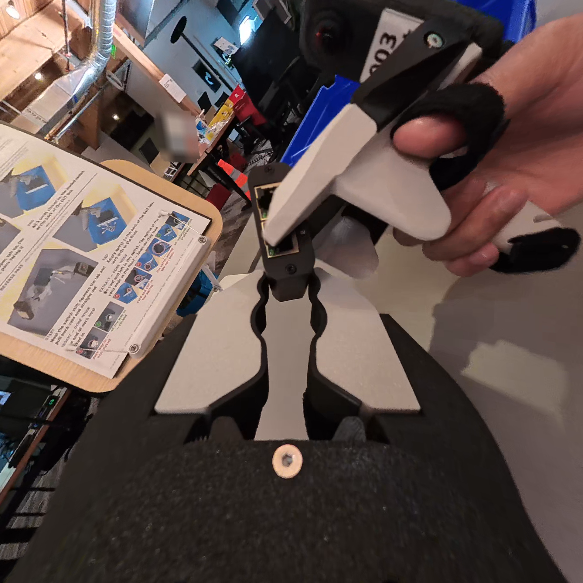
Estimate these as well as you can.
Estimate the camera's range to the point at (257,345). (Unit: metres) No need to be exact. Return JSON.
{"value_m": 0.08}
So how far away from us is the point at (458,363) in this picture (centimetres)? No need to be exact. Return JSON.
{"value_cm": 19}
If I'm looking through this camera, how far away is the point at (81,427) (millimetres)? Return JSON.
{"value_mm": 2167}
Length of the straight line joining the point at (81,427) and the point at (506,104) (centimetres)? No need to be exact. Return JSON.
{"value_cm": 311}
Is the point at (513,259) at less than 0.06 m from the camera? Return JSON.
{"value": false}
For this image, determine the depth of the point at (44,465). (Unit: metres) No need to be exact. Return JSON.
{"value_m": 1.95}
